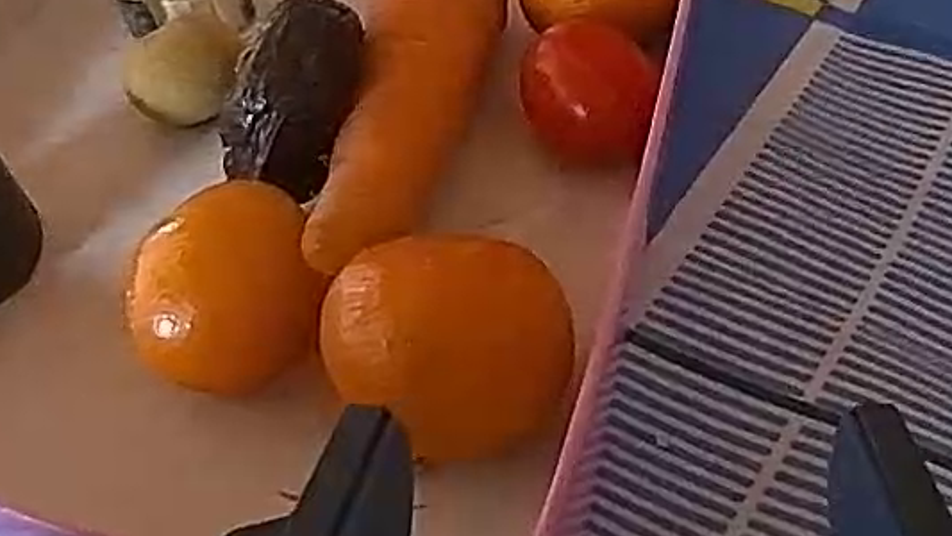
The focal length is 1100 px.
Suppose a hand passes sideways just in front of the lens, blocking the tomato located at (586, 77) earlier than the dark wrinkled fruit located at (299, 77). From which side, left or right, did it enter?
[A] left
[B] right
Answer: B
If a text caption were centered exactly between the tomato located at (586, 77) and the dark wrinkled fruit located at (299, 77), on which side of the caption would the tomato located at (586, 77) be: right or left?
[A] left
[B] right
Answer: B
